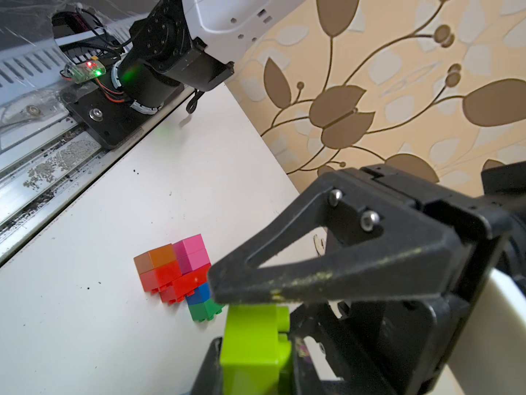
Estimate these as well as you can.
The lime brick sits 20mm from the gripper's fingertips.
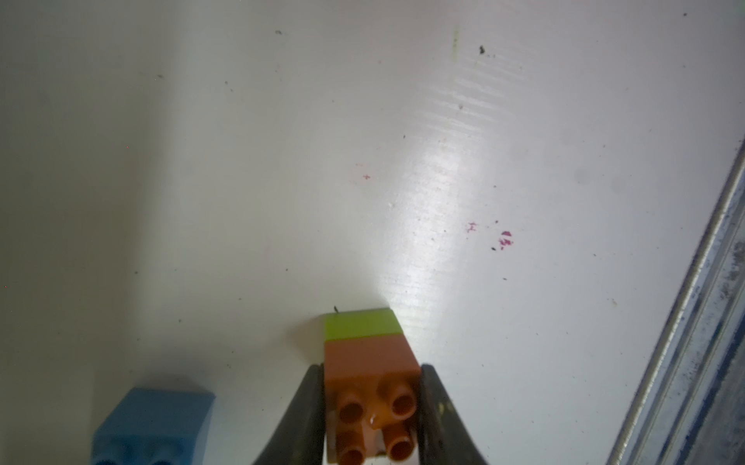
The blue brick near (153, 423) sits 79mm from the gripper's fingertips.
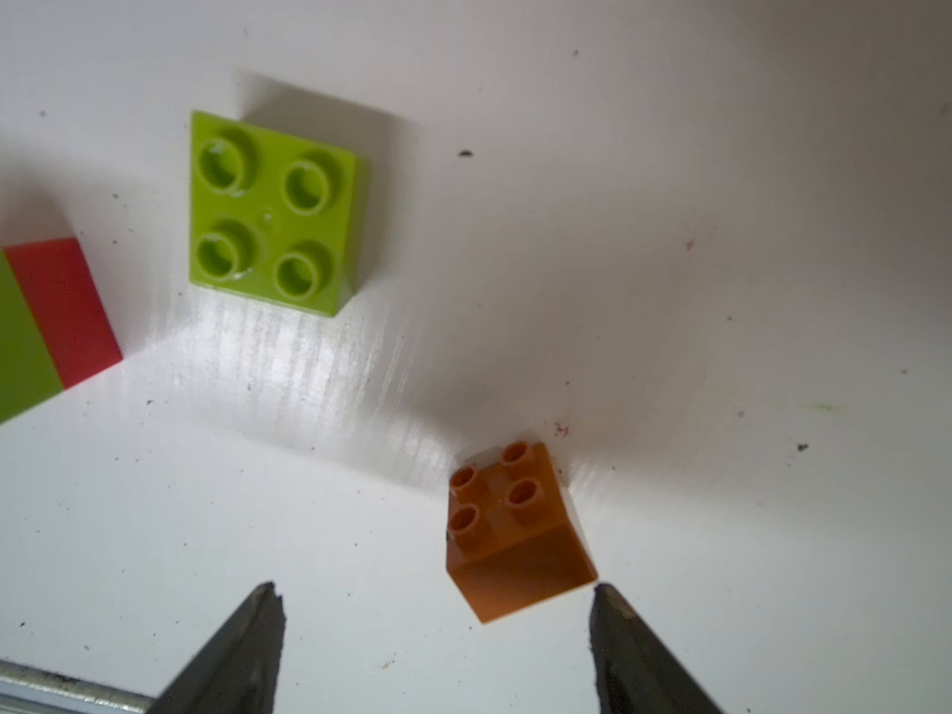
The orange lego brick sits 25mm from the gripper's fingertips.
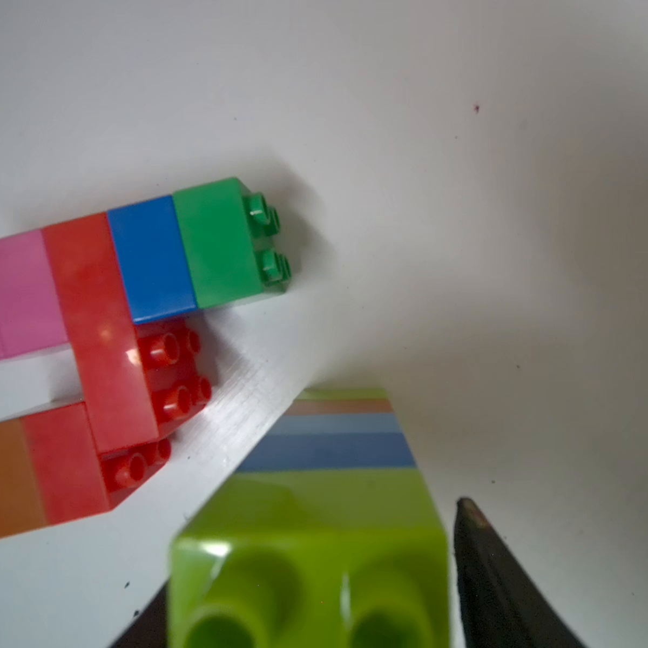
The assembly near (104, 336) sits 86mm from the gripper's fingertips.
